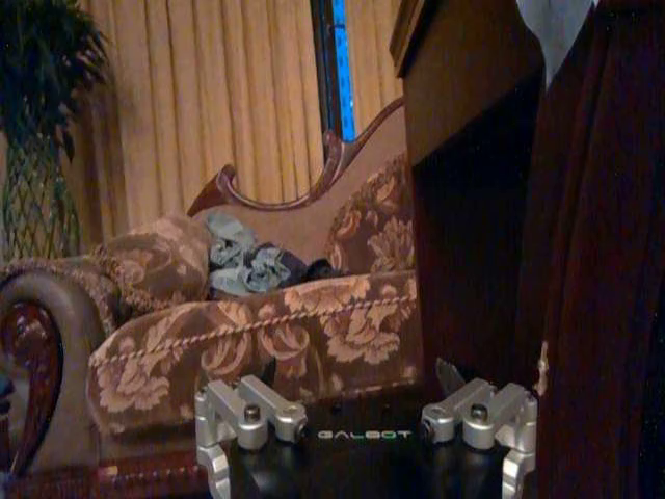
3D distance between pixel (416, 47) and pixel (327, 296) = 0.533 metres
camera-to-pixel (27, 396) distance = 0.955 metres
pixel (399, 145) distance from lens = 1.774 metres
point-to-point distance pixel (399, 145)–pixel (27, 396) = 1.638 metres
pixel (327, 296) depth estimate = 0.908 metres
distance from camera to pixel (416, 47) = 0.501 metres
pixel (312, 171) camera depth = 2.306 metres
